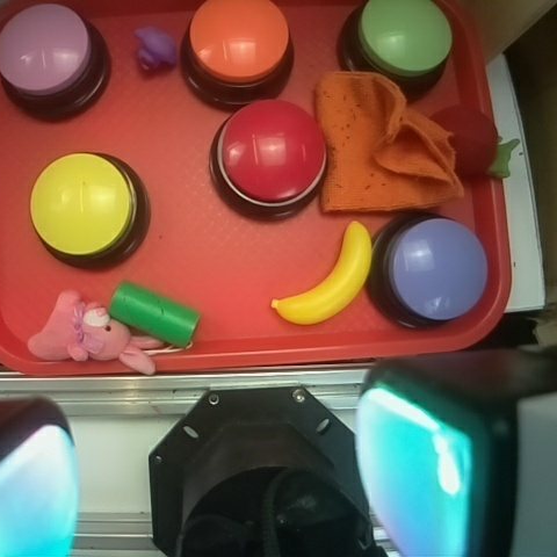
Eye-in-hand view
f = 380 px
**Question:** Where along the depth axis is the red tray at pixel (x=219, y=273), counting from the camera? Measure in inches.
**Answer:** 11.1

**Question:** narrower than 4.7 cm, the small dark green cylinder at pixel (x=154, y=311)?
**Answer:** yep

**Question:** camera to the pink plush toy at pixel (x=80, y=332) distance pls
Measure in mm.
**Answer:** 258

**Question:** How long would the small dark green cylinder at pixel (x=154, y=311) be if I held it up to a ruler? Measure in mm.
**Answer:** 60

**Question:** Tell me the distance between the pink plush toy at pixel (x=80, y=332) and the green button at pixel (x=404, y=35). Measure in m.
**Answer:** 0.312

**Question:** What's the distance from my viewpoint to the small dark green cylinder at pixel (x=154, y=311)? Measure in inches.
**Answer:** 10.1

